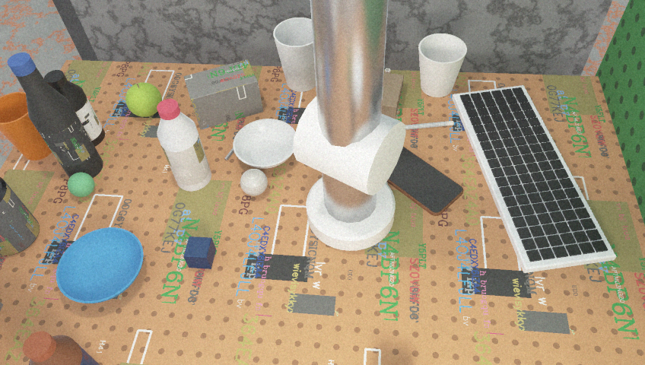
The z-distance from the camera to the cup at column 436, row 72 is 92.6 cm.
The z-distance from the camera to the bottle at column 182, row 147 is 79.5 cm.
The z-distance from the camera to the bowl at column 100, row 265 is 79.2 cm.
